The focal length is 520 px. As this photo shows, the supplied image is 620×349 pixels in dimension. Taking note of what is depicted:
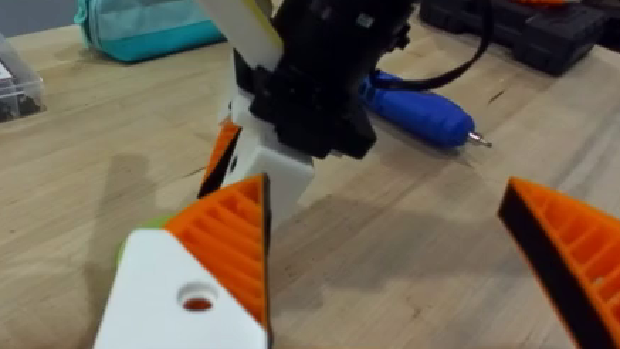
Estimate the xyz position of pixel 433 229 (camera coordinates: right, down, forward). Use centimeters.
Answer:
(10.1, 4.5, 43.8)

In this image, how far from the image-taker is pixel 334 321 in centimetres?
34.5

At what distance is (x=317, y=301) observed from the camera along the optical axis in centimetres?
35.5

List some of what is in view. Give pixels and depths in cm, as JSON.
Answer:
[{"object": "black case", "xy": [522, 17], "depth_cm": 75.5}, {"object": "teal pouch", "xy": [146, 9], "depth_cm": 55.8}]

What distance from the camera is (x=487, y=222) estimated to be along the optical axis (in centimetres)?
45.8

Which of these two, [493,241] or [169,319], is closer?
[169,319]

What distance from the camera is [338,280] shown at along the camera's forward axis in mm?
374

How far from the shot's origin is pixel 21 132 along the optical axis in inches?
17.20

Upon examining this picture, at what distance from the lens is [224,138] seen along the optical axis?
0.330 m

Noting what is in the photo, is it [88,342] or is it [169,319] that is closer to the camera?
[169,319]

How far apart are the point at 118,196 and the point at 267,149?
0.198 m

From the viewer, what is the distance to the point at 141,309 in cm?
10.3

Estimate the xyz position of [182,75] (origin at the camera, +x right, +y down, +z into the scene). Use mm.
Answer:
(-143, -110, 568)

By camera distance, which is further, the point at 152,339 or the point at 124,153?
the point at 124,153

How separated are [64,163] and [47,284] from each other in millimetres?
129

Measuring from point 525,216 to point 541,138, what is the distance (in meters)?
0.478

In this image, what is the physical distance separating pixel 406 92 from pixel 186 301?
467 millimetres

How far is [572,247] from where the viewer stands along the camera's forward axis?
5.59 inches
